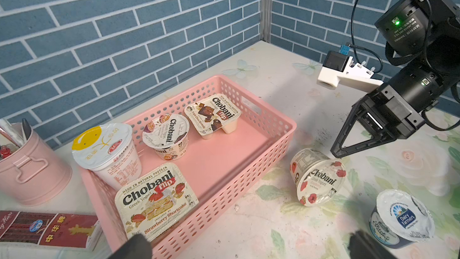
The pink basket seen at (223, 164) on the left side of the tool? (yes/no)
yes
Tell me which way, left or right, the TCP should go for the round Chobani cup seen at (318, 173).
right
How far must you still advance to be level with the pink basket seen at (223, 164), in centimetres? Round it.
approx. 29 centimetres
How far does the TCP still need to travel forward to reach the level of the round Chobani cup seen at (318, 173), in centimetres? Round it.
approx. 20 centimetres
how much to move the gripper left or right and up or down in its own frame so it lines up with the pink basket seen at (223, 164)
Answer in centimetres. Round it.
5 centimetres left, 20 centimetres down
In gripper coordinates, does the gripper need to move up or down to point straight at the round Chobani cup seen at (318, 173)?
down
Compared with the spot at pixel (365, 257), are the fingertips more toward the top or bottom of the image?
top
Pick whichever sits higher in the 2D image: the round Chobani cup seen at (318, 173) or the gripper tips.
the round Chobani cup seen at (318, 173)
